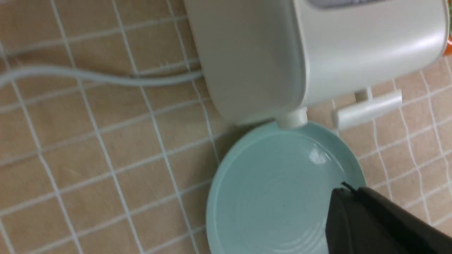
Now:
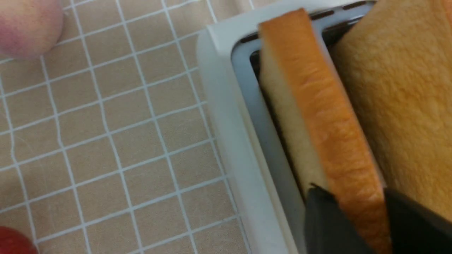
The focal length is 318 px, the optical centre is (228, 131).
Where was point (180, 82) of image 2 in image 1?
out of view
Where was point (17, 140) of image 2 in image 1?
out of view
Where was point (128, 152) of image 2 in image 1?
out of view
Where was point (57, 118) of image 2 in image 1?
out of view
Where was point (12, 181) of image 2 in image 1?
out of view
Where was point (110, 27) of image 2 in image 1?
out of view
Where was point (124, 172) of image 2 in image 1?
out of view
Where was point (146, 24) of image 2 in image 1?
out of view
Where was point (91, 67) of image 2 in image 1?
out of view
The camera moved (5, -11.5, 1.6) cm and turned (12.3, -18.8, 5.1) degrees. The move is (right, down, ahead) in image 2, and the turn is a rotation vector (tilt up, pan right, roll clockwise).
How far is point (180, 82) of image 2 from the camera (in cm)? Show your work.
In image 1: out of view, so can't triangulate
Depth by eye ≈ 31.5 cm
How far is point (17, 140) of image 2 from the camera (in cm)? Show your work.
In image 1: out of view, so can't triangulate
Depth by eye ≈ 31.1 cm
